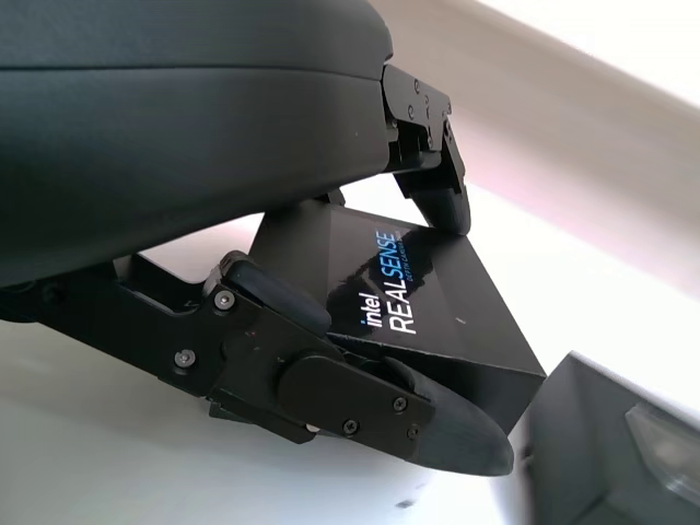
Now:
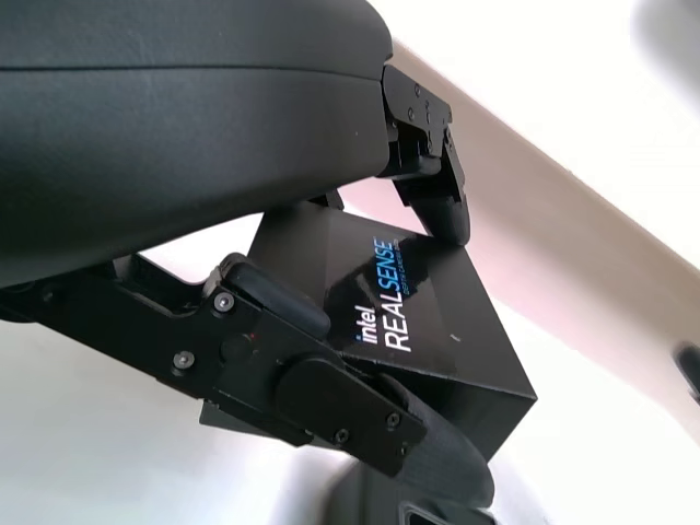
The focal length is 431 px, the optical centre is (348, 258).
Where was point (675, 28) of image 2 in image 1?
out of view
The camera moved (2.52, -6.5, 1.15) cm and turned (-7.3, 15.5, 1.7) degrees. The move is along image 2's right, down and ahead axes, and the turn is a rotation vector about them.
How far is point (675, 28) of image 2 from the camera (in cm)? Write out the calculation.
In image 1: out of view, so can't triangulate
Depth by eye ≈ 48.1 cm
